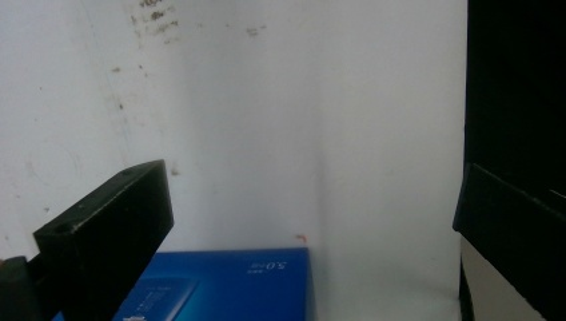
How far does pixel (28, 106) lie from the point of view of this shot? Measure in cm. 27.3 cm.
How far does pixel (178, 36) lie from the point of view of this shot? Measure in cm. 24.0 cm.
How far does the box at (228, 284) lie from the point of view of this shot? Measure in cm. 24.1 cm.
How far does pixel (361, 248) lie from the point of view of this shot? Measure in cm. 27.6 cm.
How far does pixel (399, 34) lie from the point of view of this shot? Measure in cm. 22.2 cm.
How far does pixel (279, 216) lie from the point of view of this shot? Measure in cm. 27.6 cm.
